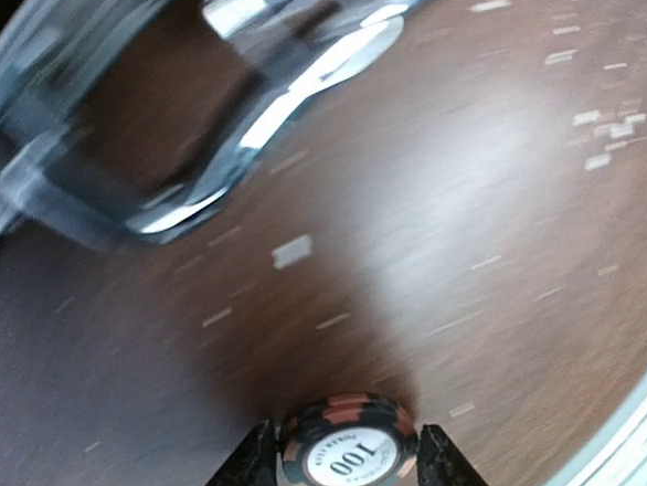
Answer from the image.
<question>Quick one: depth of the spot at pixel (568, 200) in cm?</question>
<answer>around 8.8 cm</answer>
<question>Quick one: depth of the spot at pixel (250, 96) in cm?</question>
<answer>around 7.0 cm</answer>
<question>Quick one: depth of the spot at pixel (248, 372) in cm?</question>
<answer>around 8.9 cm</answer>
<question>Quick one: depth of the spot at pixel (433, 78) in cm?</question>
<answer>around 7.5 cm</answer>
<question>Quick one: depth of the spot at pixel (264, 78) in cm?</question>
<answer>around 6.7 cm</answer>
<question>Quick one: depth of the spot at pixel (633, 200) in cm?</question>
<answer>around 9.1 cm</answer>
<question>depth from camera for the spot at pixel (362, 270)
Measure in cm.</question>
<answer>around 8.5 cm</answer>
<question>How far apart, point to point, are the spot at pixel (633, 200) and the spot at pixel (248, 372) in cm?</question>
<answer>around 12.8 cm</answer>
